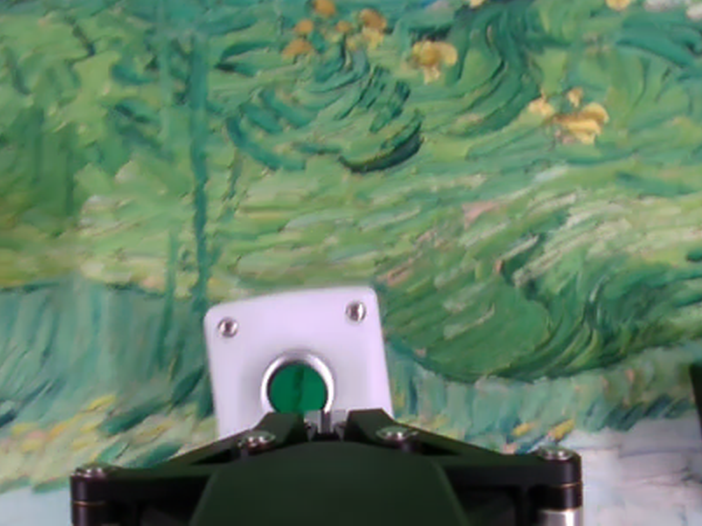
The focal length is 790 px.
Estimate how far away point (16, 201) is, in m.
0.395
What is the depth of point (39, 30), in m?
0.395
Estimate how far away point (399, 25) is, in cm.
39.0
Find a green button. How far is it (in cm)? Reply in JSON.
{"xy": [295, 388], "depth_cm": 30.5}
